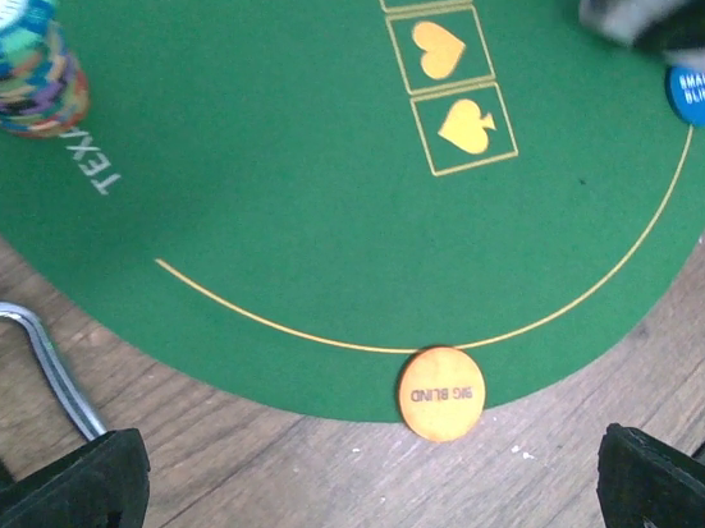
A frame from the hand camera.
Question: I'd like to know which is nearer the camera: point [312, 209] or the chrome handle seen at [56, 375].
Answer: The chrome handle seen at [56, 375], by the look of it.

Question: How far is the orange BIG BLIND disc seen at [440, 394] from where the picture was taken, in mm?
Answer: The depth is 256 mm.

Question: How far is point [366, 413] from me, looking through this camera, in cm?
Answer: 25.0 cm, roughly.

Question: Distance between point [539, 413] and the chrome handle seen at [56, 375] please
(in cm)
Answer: I get 24.2 cm.

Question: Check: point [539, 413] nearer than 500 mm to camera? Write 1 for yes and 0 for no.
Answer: 1

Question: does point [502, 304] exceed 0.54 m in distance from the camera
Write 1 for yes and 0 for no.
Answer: 0

